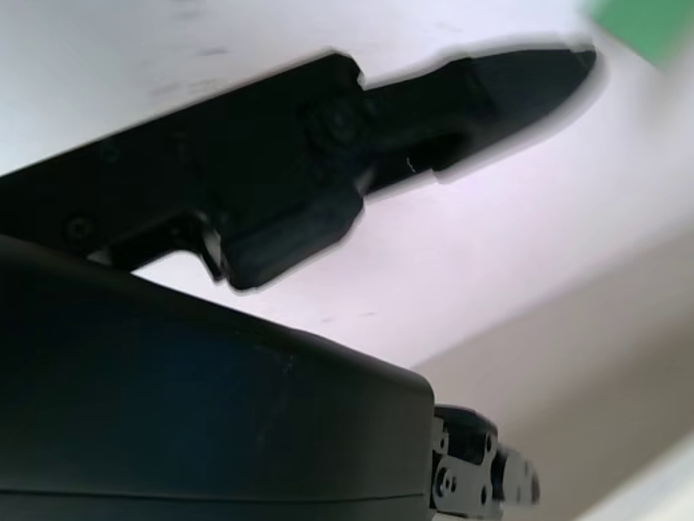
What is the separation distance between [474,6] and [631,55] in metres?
0.21

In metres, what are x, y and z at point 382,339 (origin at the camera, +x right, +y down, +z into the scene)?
(0.042, 0.092, 0.611)

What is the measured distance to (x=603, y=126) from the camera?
1.652 ft

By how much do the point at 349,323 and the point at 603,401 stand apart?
0.69 m

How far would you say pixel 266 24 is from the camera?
26.6cm

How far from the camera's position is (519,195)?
1.716 feet

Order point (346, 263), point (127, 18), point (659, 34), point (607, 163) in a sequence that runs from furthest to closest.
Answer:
1. point (607, 163)
2. point (346, 263)
3. point (659, 34)
4. point (127, 18)

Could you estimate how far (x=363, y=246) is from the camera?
17.81 inches

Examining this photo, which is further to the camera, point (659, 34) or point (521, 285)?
point (521, 285)

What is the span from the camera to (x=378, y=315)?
56.3 centimetres

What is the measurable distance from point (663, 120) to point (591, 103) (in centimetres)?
16.4

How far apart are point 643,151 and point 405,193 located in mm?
355

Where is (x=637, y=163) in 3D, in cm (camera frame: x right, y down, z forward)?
(35.4, -11.8, 60.8)

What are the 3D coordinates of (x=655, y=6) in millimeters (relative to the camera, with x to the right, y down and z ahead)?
(204, -168, 325)

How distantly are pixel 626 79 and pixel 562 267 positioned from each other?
339 millimetres

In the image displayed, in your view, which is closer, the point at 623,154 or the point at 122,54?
the point at 122,54

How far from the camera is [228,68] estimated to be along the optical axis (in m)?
0.28

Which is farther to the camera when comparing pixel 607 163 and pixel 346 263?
pixel 607 163

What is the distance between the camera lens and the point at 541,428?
0.97 metres

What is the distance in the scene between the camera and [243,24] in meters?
0.26

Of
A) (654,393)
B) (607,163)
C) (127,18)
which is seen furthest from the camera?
(654,393)

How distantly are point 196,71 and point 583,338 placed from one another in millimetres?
970

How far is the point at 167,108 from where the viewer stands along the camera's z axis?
11.05 inches
